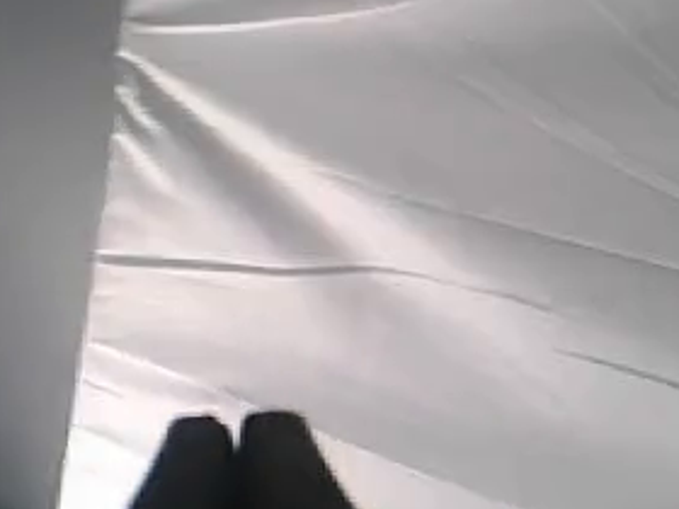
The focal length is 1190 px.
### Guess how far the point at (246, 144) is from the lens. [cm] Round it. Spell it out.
One hundred one centimetres.

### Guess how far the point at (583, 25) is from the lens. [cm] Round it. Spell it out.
Eighty-three centimetres.

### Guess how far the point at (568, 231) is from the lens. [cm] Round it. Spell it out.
Eighty-eight centimetres.

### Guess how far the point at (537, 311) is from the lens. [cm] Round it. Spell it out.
Ninety-two centimetres.

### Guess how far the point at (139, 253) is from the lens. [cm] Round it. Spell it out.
One hundred eleven centimetres.

